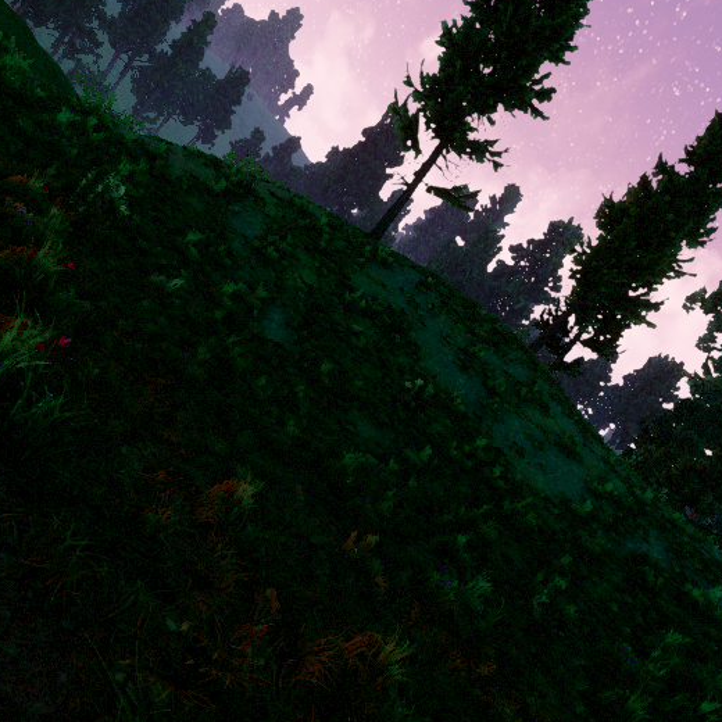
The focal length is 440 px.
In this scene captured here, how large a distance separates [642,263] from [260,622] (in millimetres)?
21306

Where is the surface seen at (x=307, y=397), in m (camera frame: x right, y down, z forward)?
(-0.81, 0.57, 6.87)

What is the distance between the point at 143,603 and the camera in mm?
1655

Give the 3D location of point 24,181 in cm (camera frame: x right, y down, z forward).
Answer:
(-325, -174, 446)

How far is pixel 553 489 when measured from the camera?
9.47 metres

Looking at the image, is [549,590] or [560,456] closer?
[549,590]

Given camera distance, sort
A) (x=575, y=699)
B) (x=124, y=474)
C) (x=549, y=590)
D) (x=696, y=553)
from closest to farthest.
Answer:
(x=124, y=474), (x=575, y=699), (x=549, y=590), (x=696, y=553)

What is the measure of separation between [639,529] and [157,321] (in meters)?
10.5

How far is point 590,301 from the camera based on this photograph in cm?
2012

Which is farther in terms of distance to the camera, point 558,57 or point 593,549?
point 558,57

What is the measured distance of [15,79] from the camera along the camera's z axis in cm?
640

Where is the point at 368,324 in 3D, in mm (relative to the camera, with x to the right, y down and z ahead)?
(218, -962, 11630)

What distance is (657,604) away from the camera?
7.14 m

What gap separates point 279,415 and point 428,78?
15.8m

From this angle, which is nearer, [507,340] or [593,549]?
[593,549]

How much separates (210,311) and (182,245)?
2.09 m

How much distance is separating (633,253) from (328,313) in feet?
48.9

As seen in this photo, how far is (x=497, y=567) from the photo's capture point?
5.62 meters

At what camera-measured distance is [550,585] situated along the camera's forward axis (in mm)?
5387

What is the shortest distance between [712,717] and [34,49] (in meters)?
18.0

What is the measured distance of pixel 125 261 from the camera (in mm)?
5591

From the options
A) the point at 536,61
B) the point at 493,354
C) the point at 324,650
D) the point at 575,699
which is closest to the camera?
the point at 324,650

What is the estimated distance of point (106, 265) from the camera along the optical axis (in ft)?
16.8
